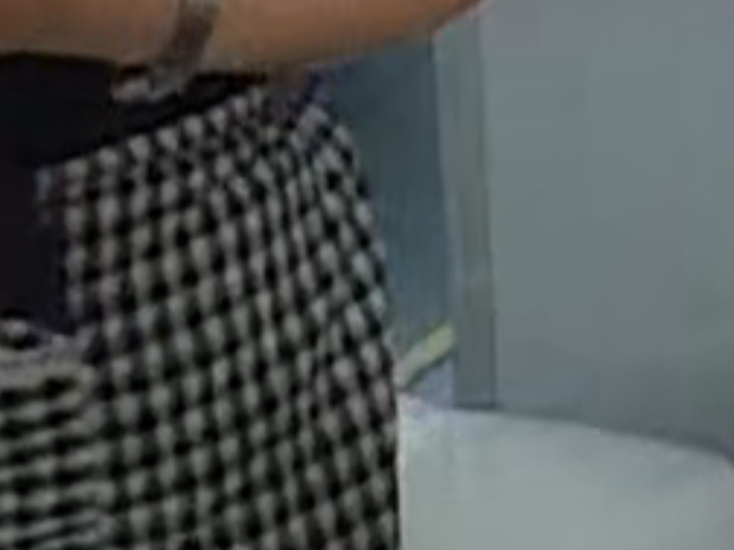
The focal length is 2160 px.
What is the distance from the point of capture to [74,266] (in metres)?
0.902

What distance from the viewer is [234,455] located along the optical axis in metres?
0.955

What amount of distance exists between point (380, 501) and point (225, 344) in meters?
0.116

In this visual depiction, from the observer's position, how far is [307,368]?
95.8cm

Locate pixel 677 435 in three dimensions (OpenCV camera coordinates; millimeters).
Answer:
(228, 118, 1574)

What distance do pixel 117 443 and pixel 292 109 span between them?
16.8cm

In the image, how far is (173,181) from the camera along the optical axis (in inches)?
36.29

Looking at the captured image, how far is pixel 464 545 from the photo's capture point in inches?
56.67

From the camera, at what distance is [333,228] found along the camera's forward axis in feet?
3.204

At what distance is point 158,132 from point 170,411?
0.122 meters

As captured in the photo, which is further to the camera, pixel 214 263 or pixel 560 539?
pixel 560 539

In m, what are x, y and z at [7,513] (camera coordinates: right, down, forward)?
(-0.153, 0.103, 0.942)

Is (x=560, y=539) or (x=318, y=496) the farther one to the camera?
(x=560, y=539)

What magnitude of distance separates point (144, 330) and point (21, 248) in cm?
6.3

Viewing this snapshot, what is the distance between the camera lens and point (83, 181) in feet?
2.951

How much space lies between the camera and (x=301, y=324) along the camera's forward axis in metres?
0.960

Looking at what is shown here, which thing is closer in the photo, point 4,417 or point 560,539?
point 4,417

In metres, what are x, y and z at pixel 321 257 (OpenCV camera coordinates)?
(-0.020, -0.008, 0.973)

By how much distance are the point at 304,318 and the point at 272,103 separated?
95 mm

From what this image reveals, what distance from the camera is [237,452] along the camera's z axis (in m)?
0.956

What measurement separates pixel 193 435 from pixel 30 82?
0.179m
